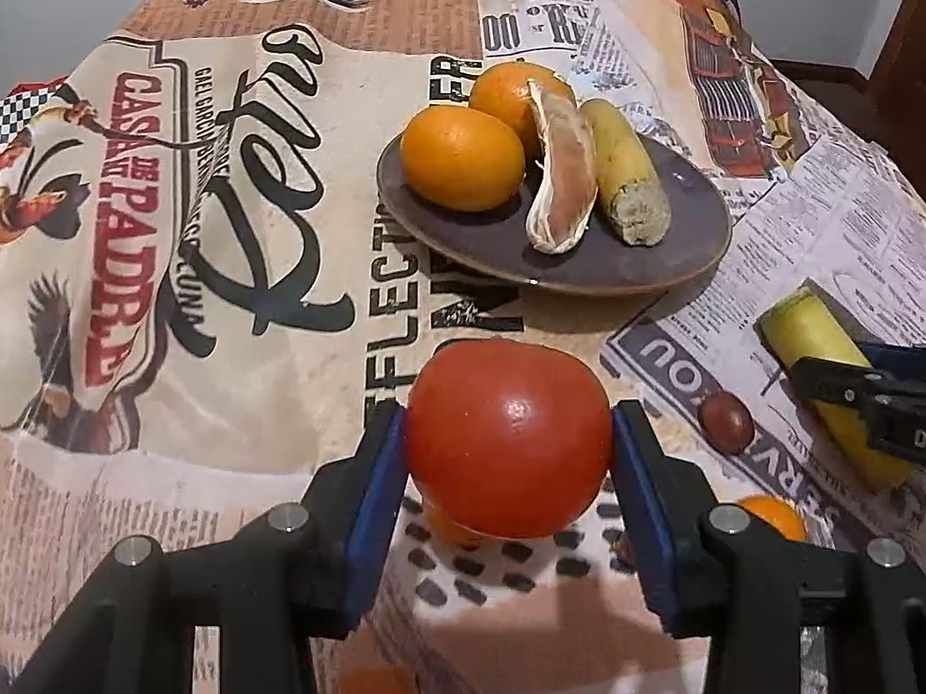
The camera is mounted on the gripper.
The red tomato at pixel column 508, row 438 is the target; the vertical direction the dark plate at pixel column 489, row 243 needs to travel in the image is down.
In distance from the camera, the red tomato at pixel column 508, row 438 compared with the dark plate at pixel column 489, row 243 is closer.
